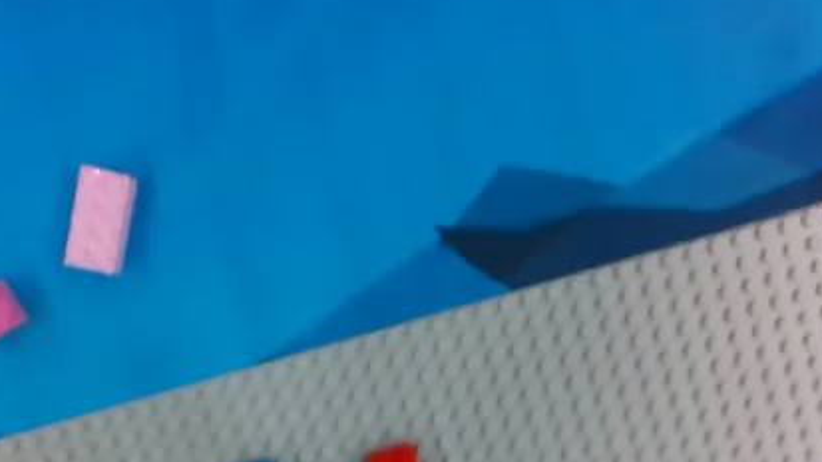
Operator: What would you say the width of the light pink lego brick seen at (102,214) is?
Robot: It measures about 2 cm.
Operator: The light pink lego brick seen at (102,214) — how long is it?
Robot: 3 cm.
